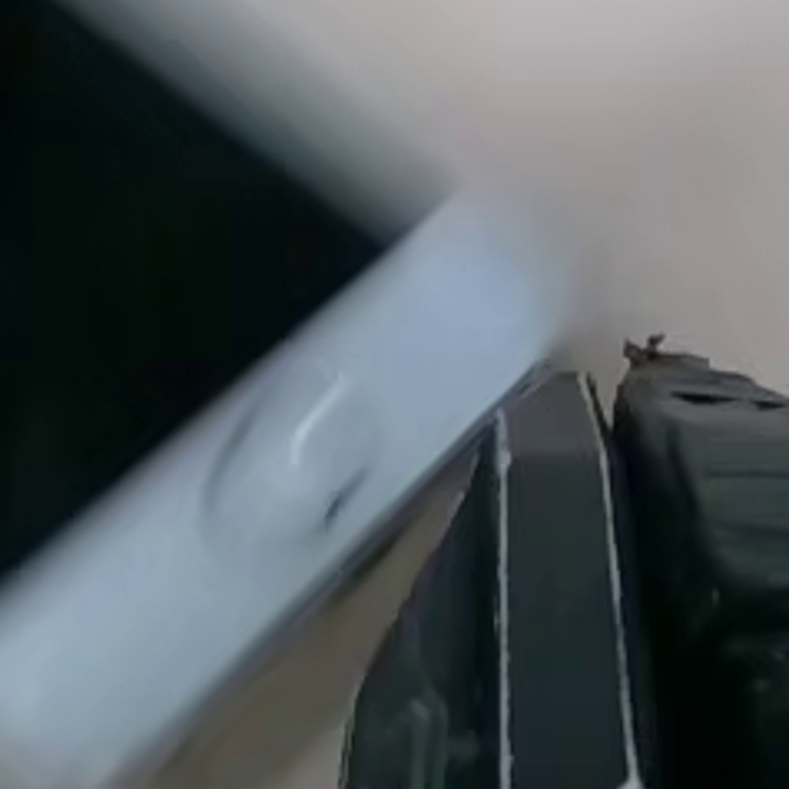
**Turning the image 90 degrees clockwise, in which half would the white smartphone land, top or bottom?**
top

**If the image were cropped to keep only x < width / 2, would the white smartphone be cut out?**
no

